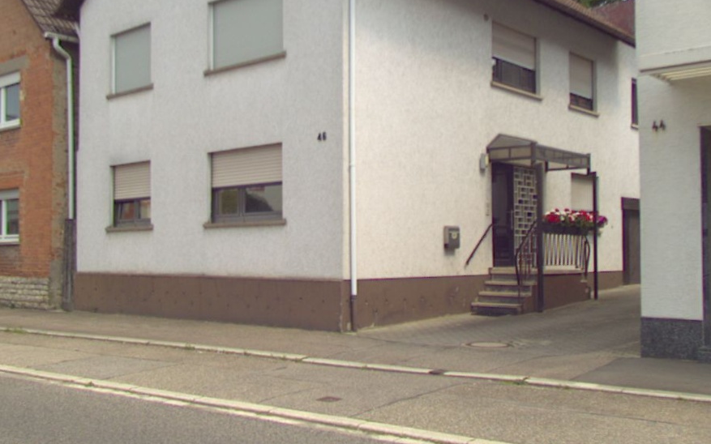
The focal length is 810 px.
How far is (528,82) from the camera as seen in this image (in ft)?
58.8

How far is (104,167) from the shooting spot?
16929 mm

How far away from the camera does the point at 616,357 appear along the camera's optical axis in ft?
32.0

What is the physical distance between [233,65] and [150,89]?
2412 mm

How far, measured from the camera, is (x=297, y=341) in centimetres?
1188

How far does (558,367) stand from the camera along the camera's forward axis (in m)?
9.19

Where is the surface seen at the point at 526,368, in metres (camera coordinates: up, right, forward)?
(-1.59, 1.90, 9.18)

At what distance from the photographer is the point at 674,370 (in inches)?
340

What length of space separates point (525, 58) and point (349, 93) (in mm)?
6137

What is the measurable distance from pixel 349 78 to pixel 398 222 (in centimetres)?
248

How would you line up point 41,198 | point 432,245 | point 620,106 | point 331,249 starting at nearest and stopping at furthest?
point 331,249 < point 432,245 < point 41,198 < point 620,106

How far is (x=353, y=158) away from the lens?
41.5 ft

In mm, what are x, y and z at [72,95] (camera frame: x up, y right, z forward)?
(2822, -6489, 18199)

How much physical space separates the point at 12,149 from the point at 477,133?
1097 centimetres

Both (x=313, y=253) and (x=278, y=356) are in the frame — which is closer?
(x=278, y=356)

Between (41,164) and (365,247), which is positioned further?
(41,164)

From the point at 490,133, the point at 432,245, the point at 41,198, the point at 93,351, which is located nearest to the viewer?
the point at 93,351

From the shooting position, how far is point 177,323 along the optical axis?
1492 centimetres

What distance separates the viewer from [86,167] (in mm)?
17392

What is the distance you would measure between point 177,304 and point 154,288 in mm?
816

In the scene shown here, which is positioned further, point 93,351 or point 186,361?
point 93,351

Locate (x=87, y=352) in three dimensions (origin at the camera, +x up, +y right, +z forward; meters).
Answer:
(-1.83, -3.85, 11.41)

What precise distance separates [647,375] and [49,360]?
24.7ft
